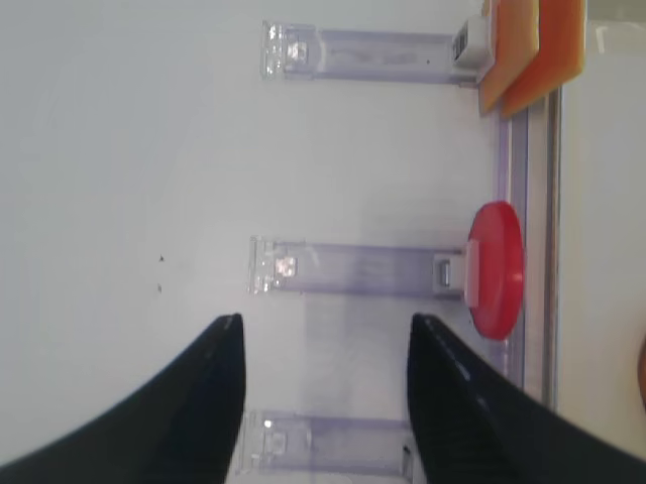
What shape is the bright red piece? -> Round, like a disc
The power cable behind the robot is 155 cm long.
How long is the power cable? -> 155 cm
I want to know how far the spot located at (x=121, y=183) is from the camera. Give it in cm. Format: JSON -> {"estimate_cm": 35.2}
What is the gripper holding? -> Nothing that can be seen
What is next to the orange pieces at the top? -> A small white block on a clear strip is next to the orange pieces.
